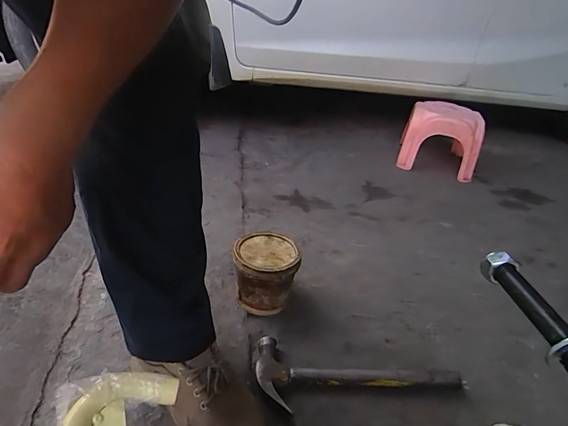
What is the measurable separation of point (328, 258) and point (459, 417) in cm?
39.7

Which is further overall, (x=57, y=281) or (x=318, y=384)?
(x=57, y=281)

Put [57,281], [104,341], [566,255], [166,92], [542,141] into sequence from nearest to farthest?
[166,92] → [104,341] → [57,281] → [566,255] → [542,141]

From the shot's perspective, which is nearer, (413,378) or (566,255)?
(413,378)

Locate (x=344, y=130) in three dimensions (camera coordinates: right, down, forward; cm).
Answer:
(28.7, -39.5, 169.0)

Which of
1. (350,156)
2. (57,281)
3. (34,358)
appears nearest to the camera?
(34,358)

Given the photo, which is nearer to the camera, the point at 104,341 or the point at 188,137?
the point at 188,137

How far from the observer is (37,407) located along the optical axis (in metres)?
0.480

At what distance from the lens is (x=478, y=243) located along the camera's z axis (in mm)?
938

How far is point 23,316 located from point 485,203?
1419 millimetres

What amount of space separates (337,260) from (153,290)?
1.653ft

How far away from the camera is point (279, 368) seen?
21.68 inches

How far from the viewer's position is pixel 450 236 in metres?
0.987

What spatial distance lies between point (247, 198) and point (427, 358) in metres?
0.646

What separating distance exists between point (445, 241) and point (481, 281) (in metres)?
0.172

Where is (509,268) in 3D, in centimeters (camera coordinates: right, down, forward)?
(14.9, 3.7, 23.4)

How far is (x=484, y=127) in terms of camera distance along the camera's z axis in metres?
1.256

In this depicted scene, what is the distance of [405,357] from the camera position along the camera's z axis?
60.4 cm

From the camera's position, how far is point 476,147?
4.217 ft

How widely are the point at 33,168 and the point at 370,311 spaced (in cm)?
62.5

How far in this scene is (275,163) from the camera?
129.9 cm

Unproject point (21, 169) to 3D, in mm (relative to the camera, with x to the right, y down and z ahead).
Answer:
(-161, -27, 217)

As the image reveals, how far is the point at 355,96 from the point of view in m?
1.737
